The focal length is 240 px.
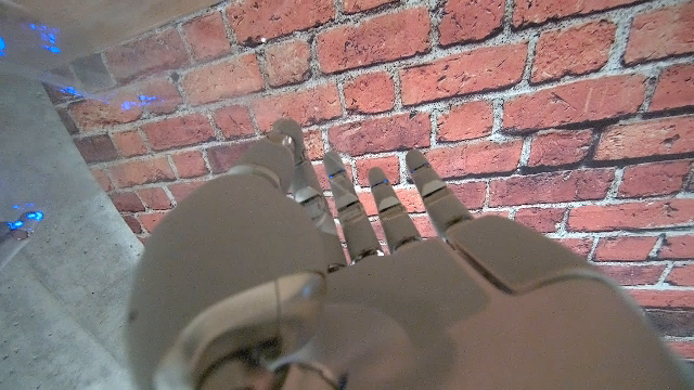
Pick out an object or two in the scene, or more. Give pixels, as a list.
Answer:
- cellophane [75, 49]

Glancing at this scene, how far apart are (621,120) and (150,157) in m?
0.906

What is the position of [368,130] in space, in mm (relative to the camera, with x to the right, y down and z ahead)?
(49, -118, 441)

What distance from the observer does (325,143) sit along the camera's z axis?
1.541 feet

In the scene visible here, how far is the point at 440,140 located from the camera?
42.6 cm

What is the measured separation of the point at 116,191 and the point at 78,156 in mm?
110

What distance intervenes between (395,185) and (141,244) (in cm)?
79.2

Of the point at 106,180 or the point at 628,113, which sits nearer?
the point at 628,113

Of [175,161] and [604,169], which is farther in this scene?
[175,161]

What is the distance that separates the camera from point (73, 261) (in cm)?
62.7

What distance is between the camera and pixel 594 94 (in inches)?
14.09

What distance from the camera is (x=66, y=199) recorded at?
0.625m

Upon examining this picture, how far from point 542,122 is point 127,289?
1104 mm

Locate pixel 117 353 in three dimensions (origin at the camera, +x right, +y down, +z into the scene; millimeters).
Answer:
(-652, 410, 702)

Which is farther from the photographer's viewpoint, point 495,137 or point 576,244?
point 576,244

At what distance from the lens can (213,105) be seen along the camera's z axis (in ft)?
1.581

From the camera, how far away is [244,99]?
0.462 metres

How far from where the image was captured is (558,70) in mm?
352
